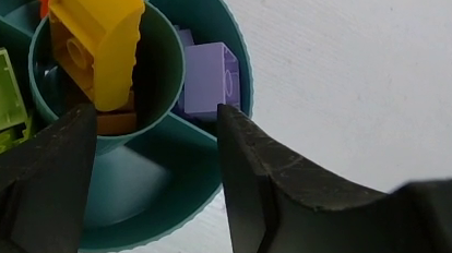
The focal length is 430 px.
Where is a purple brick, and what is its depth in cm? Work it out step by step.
Position in the image: (212, 82)
Edges: (211, 44), (211, 120)
Size in pixels = 120 - 44 = 76 px
Physical size: about 3.5 cm
Depth = focal length * physical size / size in pixels = 430 * 3.5 / 76 = 19.8 cm
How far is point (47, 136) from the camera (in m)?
0.11
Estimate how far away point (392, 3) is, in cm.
38.3
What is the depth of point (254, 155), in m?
0.10
